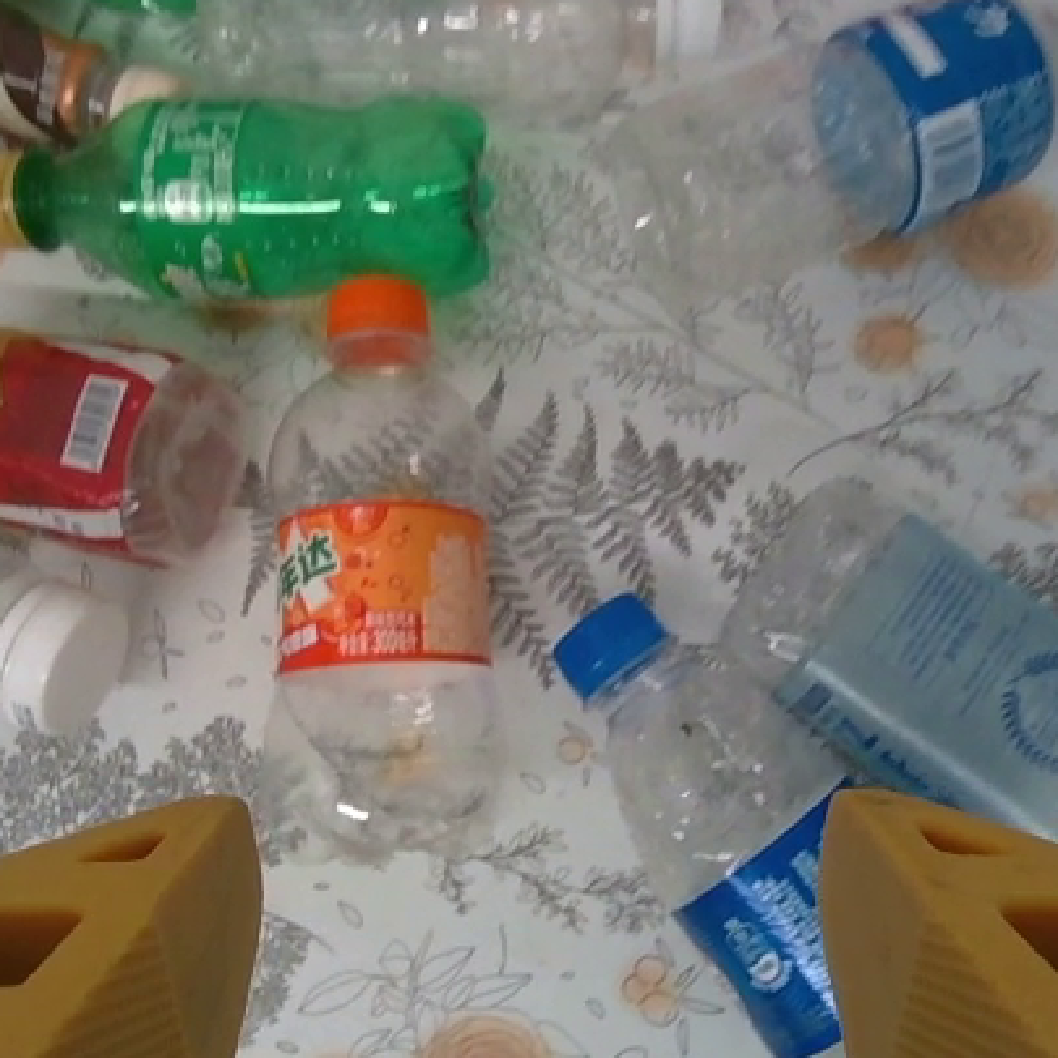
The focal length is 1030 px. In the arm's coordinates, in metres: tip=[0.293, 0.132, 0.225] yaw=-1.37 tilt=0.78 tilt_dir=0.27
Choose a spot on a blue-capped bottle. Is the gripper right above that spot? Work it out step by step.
Blue-capped bottle: pixel (724, 785)
Going straight down, the gripper lands at: (590, 824)
Offset right in the image ≈ 0.034 m
Offset up in the image ≈ 0.009 m
Image right, in the arm's axes = (cos(yaw), sin(yaw)) = (cos(-1.37), sin(-1.37)) = (0.199, -0.980)
Image up, in the arm's axes = (-sin(yaw), cos(yaw)) = (0.980, 0.199)
Move = offset right · image right + offset up · image up = 0.034 · (0.199, -0.980) + 0.009 · (0.980, 0.199) = (0.016, -0.032) m
New position = tip + move = (0.293, 0.132) + (0.016, -0.032) = (0.309, 0.100) m
Length of the move = √(0.016² + (-0.032)²) = 0.036 m
Lined up (within 0.02 m)? 0.036 ≥ 0.02, so no
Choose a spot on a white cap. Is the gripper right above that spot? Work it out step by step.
White cap: pixel (50, 670)
Going straight down, the gripper lands at: (590, 824)
Offset right in the image ≈ -0.136 m
Offset up in the image ≈ 0.038 m
Image right, in the arm's axes = (cos(yaw), sin(yaw)) = (cos(-1.37), sin(-1.37)) = (0.199, -0.980)
Image up, in the arm's axes = (-sin(yaw), cos(yaw)) = (0.980, 0.199)
Move = offset right · image right + offset up · image up = -0.136 · (0.199, -0.980) + 0.038 · (0.980, 0.199) = (0.010, 0.141) m
New position = tip + move = (0.293, 0.132) + (0.010, 0.141) = (0.303, 0.273) m
Length of the move = √(0.010² + 0.141²) = 0.141 m
Lined up (within 0.02 m)? 0.141 ≥ 0.02, so no
